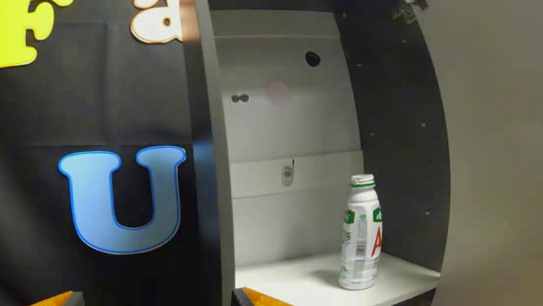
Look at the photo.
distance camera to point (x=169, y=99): 74.3 cm
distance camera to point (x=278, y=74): 64.5 cm
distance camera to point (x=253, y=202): 60.6 cm
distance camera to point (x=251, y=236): 60.9 cm
